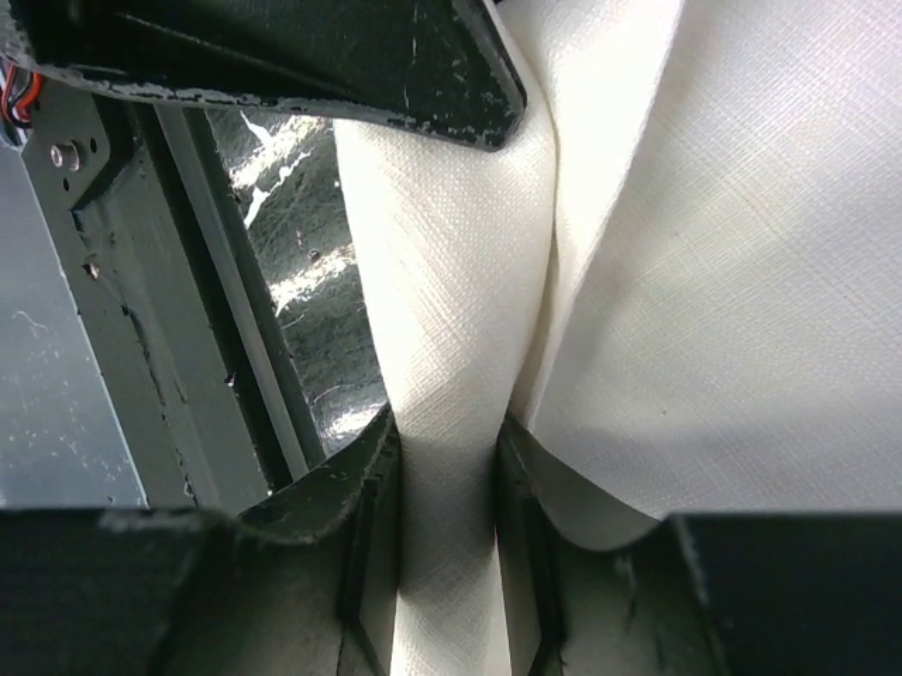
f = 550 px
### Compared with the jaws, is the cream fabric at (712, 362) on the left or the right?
Right!

